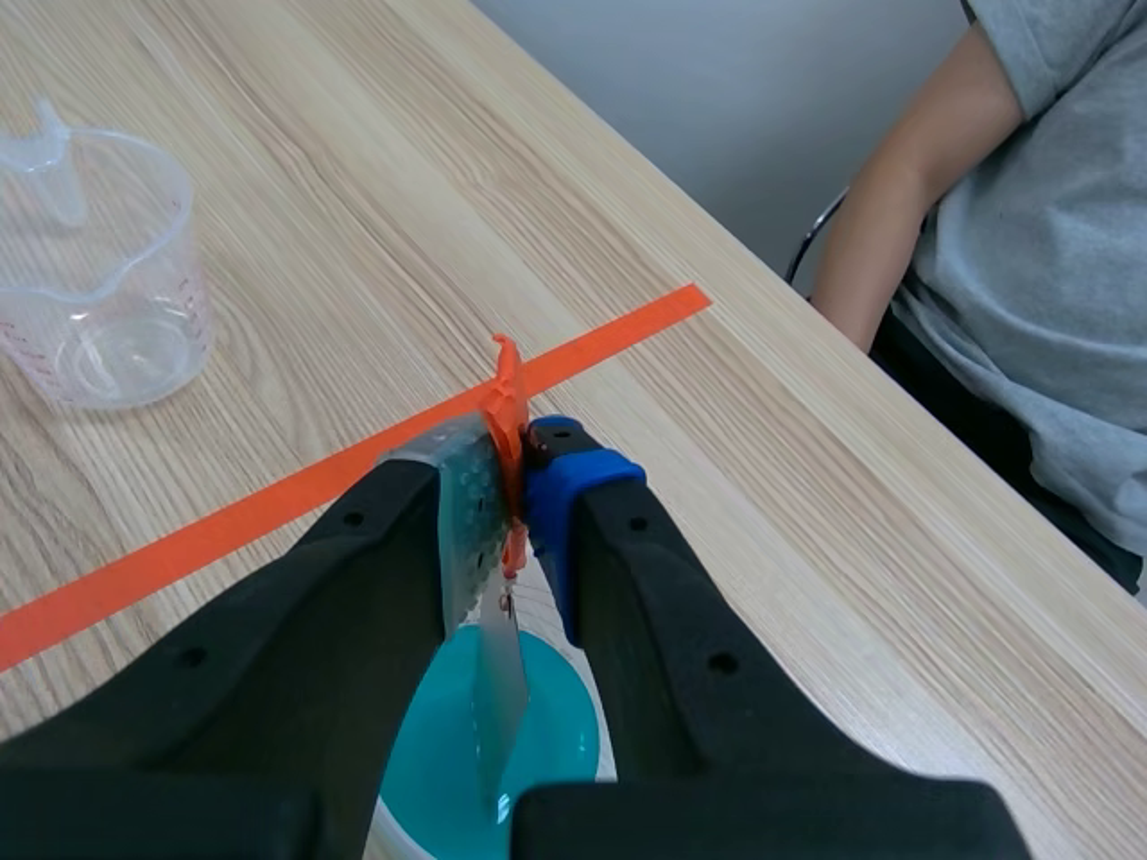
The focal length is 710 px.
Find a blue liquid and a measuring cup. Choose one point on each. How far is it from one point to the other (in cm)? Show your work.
Blue liquid: at (427, 792), depth ≈ 23.1 cm
Measuring cup: at (104, 314), depth ≈ 24.5 cm
Difference in the image plane ≈ 20.0 cm
Depth difference = 24.5 − 23.1 = 1.4 cm
Total distance = √(difference in the image plane² + depth difference²) = √(20.0² + 1.4²) = 20.0 cm
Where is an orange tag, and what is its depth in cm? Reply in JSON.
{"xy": [504, 407], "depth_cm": 12.1}
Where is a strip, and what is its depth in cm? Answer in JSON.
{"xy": [38, 626], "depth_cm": 25.4}
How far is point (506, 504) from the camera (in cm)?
12.8
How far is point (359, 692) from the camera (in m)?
0.084
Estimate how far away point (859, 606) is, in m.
0.341
